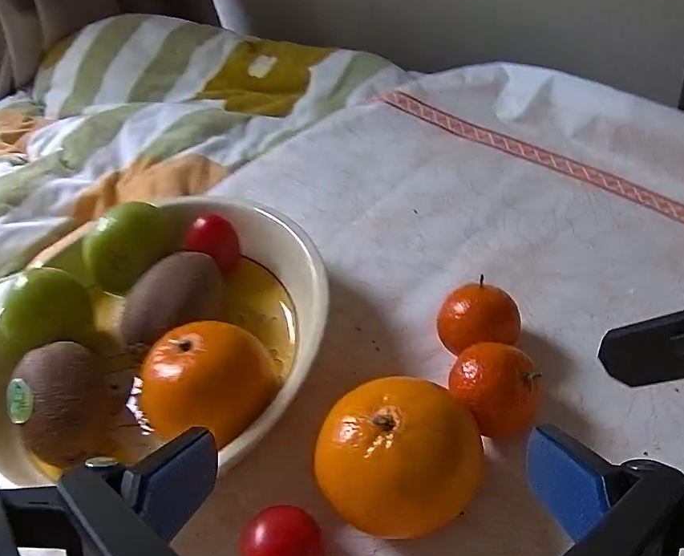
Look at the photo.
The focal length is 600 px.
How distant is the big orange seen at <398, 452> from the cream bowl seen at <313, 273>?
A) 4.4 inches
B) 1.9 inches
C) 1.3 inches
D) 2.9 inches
A
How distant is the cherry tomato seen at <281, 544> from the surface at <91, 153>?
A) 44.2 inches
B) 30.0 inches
B
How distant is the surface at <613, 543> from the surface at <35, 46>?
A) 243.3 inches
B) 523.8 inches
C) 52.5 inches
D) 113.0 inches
C
